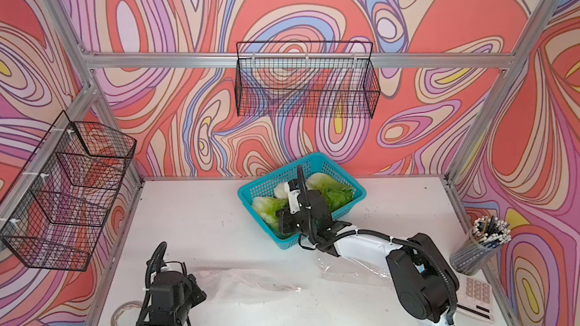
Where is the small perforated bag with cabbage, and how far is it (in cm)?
(244, 285), 75.6 cm
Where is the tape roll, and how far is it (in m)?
(122, 306), 0.887 m
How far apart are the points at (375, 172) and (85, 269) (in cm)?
99.6
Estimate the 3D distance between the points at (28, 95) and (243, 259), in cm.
67.0
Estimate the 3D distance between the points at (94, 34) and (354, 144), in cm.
83.9
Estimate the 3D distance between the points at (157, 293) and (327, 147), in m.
0.783
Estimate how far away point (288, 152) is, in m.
1.186
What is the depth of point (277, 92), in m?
1.024
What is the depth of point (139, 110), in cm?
104.0
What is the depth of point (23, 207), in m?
0.665
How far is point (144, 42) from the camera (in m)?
0.891
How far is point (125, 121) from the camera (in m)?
1.066
